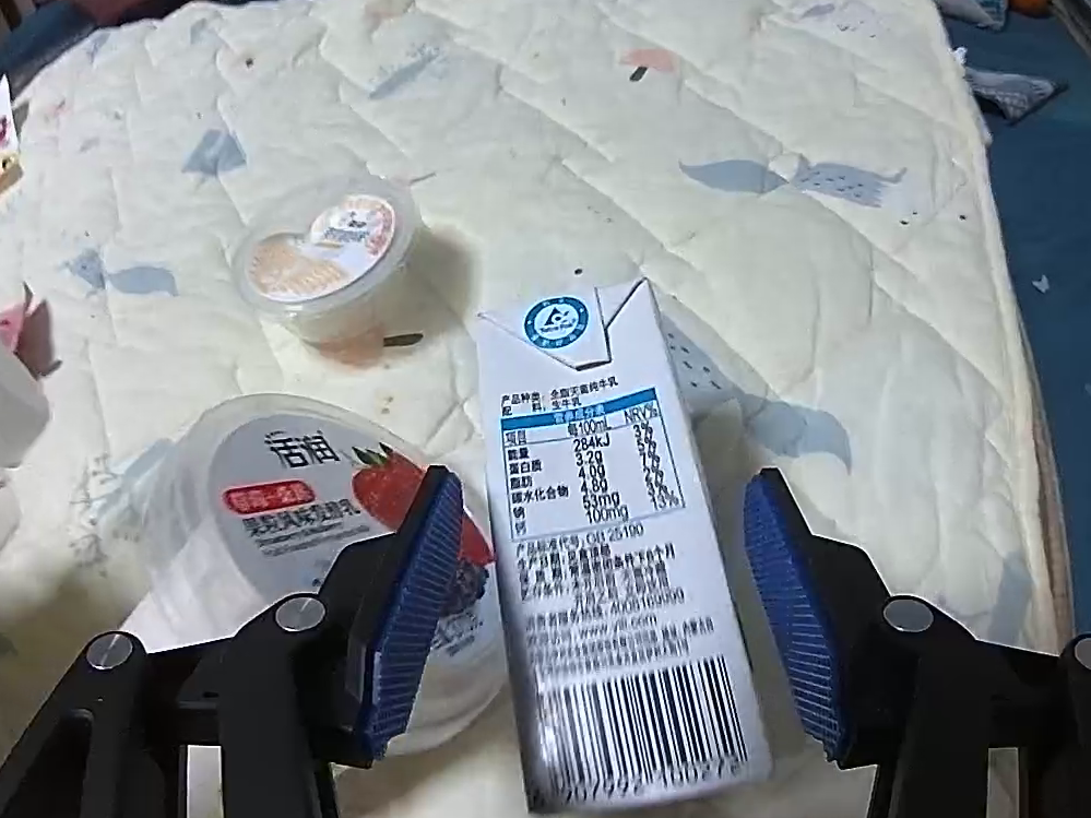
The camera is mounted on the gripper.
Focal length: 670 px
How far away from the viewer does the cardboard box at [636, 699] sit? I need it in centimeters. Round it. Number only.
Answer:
9
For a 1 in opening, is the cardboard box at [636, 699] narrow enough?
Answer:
No.
